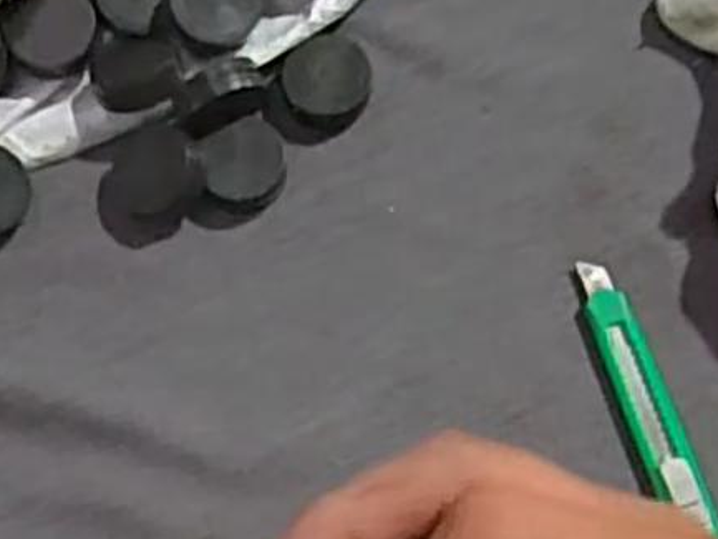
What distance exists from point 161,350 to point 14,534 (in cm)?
7.9

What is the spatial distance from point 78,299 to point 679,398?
0.692 feet

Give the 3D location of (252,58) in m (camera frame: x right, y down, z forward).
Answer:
(-0.039, -0.076, 0.414)

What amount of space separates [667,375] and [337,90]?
0.155 m

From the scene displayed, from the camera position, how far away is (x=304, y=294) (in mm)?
405

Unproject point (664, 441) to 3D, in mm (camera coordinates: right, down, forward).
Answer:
(102, 58, 393)

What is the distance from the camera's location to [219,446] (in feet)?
1.268

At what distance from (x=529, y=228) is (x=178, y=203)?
0.126 metres

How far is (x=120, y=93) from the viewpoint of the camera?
404 mm

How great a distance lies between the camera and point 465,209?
41.8 centimetres

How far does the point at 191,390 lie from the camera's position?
0.392 m

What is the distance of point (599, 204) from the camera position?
0.422 meters

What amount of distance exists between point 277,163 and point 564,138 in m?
0.107

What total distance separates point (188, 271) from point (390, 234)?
0.074 metres

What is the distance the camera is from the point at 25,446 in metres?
0.380

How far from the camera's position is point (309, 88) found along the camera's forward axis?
0.421 m

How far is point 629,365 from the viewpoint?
402mm

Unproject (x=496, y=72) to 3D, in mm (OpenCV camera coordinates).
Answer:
(51, -74, 437)
